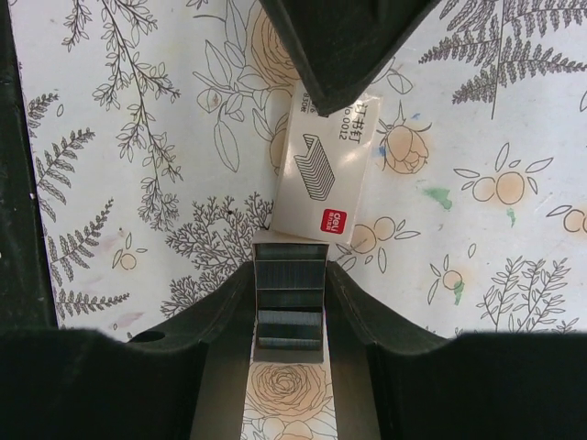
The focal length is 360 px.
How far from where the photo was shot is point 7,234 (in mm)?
161

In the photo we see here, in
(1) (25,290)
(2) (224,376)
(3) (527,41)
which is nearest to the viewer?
(2) (224,376)

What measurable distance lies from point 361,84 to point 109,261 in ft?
0.422

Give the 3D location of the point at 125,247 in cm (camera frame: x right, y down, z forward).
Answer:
(-7.4, 1.0, 15.7)

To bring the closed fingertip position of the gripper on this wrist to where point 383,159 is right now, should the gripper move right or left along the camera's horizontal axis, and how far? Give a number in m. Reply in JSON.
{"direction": "right", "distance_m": 0.037}

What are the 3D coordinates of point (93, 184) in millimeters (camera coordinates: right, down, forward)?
(-85, -17, 152)

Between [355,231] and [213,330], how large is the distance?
84mm

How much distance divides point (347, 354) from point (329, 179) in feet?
0.211

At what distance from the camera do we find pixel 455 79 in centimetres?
13.3

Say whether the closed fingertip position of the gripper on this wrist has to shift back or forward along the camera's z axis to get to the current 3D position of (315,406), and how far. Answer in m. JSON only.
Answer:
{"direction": "forward", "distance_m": 0.019}

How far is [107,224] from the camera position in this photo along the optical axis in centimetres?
15.5

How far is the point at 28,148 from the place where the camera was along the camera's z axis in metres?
0.151

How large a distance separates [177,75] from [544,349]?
144mm

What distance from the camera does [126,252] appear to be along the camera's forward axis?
15.7 cm

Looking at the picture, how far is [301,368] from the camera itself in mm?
164

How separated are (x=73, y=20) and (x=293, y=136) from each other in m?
0.098

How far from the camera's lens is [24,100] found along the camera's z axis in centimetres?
14.6

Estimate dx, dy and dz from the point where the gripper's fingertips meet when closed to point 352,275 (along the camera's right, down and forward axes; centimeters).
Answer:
(2.6, 0.3, 0.3)

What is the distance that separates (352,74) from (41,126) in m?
0.130

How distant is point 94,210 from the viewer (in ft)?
0.506

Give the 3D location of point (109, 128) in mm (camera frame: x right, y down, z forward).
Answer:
(-75, -39, 146)

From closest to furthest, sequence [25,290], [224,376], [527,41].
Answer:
[224,376] → [527,41] → [25,290]

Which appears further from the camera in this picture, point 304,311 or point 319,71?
point 304,311

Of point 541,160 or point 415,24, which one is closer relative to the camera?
point 415,24

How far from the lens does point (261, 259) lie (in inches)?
5.37

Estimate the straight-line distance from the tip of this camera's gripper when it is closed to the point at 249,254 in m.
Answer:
0.019

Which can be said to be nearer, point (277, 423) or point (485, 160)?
point (485, 160)
